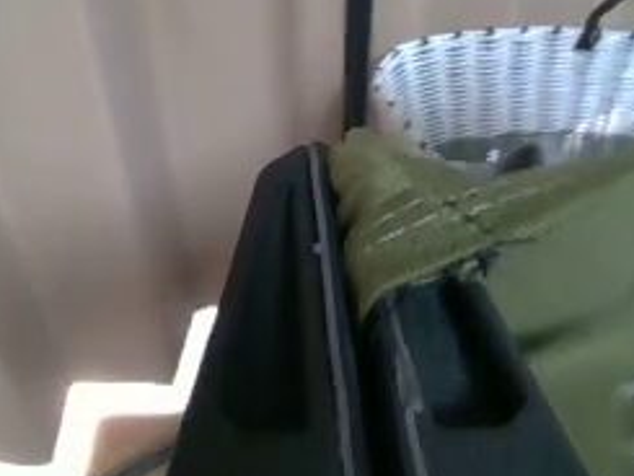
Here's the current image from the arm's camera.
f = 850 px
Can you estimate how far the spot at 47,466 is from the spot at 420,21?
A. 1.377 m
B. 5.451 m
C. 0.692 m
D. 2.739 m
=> C
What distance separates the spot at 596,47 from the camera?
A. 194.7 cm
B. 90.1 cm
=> B
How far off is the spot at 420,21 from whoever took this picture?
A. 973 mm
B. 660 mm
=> A
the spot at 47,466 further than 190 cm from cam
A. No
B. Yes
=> A
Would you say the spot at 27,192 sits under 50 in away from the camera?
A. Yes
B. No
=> A
